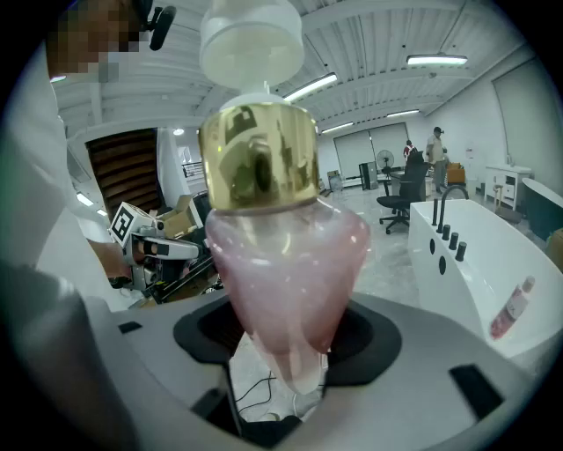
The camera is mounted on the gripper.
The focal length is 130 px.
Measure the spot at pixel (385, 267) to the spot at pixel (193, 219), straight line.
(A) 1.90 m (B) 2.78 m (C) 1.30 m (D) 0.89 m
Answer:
B
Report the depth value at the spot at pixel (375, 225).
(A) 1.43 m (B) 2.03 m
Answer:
B
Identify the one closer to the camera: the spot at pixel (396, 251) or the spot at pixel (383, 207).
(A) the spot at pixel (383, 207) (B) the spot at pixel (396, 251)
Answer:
B
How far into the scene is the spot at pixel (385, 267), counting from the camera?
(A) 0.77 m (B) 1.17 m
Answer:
B
